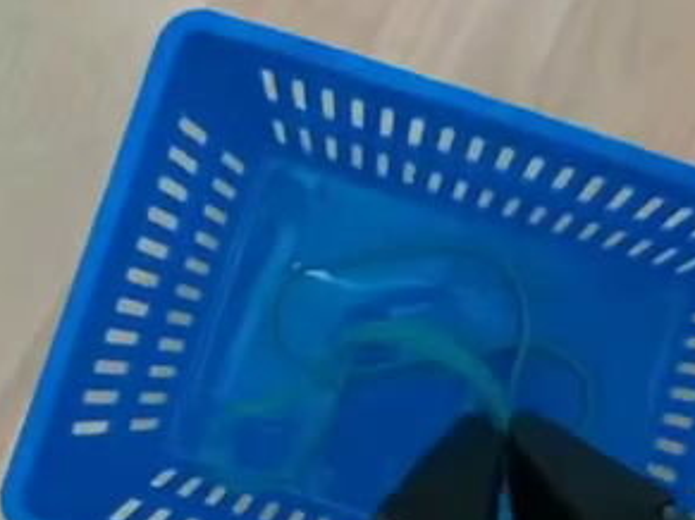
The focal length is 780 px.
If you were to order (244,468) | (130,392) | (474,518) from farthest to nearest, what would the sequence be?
1. (244,468)
2. (130,392)
3. (474,518)

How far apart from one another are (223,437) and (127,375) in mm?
38

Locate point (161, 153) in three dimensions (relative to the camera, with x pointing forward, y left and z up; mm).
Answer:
(168, 38, 22)

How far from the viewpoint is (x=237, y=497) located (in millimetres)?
198

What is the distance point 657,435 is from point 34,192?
0.181 m

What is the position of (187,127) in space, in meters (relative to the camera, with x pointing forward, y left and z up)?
(0.177, 0.035, 0.029)

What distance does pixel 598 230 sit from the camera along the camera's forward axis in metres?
0.192

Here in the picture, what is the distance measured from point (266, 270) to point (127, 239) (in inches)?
2.10

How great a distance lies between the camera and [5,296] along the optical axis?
21.7 centimetres

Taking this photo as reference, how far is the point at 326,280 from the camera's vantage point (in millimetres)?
211

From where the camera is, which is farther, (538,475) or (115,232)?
(115,232)

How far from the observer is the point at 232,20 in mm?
164

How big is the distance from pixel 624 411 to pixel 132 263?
0.432 feet

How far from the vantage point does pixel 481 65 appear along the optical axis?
22.0 centimetres

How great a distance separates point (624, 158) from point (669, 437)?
0.265 feet

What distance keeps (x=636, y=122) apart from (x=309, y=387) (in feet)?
0.388

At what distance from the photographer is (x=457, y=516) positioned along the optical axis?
0.070m

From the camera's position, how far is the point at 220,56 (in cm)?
16.9

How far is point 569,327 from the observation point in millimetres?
207

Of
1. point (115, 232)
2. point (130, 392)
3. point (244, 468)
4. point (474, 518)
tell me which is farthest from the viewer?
point (244, 468)

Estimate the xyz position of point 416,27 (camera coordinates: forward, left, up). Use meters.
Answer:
(0.223, -0.020, 0.065)

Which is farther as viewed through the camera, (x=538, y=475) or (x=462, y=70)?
(x=462, y=70)
